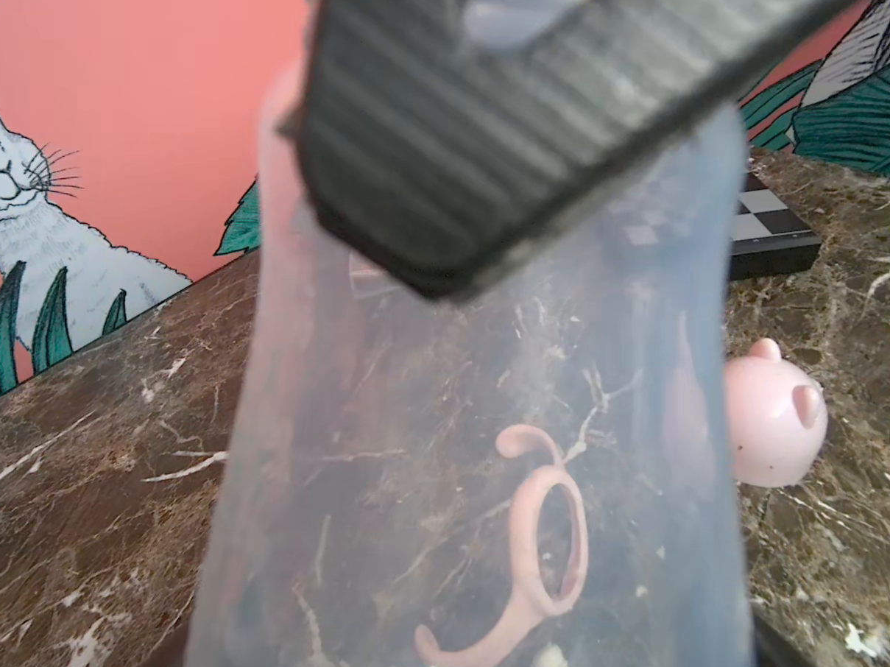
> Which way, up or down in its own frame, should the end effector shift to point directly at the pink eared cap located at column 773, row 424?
Down
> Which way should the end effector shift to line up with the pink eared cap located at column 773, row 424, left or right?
right
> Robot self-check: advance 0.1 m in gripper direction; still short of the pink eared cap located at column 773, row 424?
Yep
